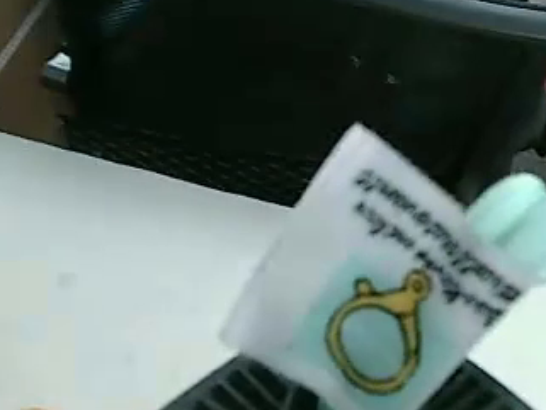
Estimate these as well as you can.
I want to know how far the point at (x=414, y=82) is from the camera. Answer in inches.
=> 25.0 in
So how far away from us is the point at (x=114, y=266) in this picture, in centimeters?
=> 53.9 cm
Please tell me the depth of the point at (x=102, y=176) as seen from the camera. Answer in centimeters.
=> 59.9 cm
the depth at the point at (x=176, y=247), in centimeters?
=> 55.8 cm
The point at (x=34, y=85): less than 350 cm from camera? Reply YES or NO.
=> YES
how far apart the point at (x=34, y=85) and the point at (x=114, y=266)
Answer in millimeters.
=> 1107 mm
